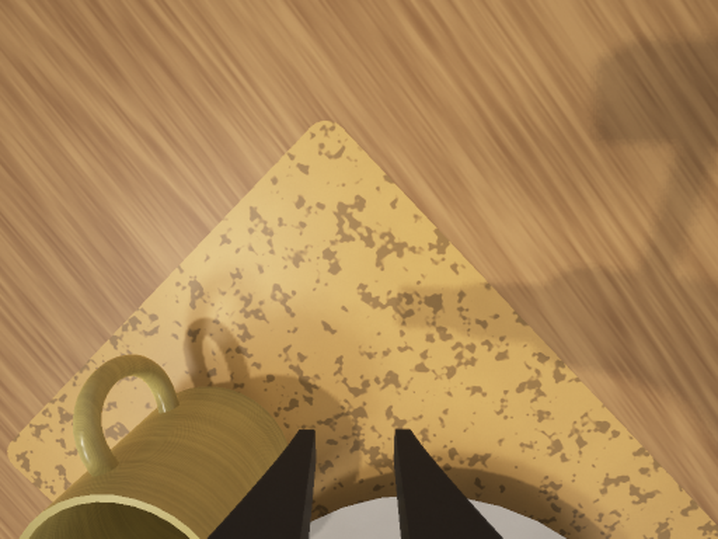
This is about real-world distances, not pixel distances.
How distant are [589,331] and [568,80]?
0.12 m

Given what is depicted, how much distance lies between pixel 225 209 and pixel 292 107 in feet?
0.20

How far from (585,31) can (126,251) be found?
247mm

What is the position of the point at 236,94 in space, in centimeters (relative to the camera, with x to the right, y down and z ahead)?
(-6.0, -8.5, 22.8)

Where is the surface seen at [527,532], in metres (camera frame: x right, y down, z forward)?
(0.084, 0.131, 0.234)

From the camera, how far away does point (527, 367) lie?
239mm

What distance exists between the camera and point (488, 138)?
22.1 cm

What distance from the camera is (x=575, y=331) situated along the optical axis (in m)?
0.23

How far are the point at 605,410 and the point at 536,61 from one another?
0.17 meters

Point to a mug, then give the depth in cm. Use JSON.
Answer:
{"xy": [161, 461], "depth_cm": 18.9}

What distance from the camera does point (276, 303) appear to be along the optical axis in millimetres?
245

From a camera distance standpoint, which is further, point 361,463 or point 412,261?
point 361,463

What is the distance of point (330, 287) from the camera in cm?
24.1

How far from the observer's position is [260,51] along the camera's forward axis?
22.4cm

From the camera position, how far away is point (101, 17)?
228mm

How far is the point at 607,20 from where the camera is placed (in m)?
0.21

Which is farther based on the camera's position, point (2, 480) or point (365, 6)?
point (2, 480)

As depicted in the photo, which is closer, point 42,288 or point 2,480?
point 42,288
